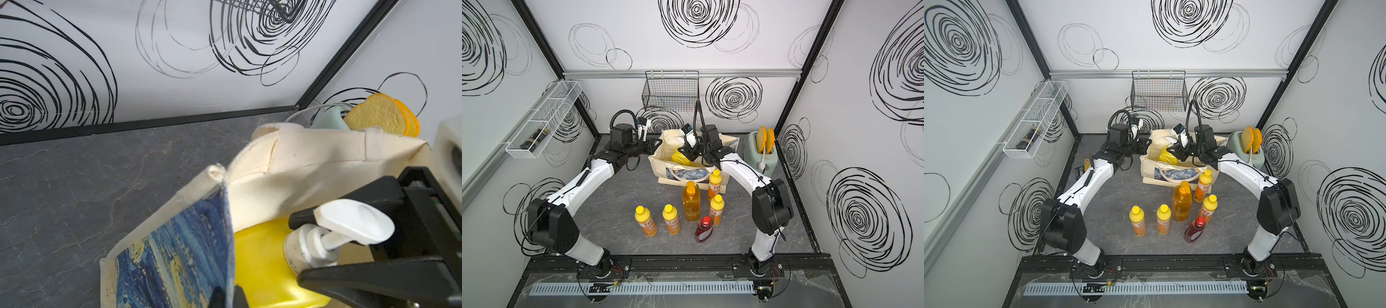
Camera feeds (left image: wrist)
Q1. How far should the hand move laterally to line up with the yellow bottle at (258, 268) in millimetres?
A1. right by 24mm

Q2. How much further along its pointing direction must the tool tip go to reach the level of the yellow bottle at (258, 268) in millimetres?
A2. around 57mm

